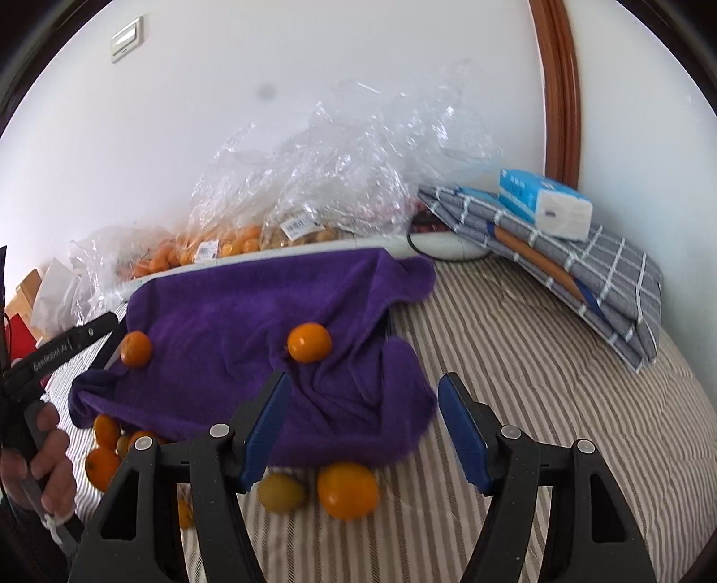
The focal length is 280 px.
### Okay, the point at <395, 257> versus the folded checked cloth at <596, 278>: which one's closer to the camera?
folded checked cloth at <596, 278>

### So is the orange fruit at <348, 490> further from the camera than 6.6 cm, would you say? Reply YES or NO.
YES.

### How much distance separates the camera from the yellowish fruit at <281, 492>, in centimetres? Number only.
12.2

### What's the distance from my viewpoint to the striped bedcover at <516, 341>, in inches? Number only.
8.3

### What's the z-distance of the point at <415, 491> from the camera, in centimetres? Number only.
13.3

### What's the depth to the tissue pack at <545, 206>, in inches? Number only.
10.2

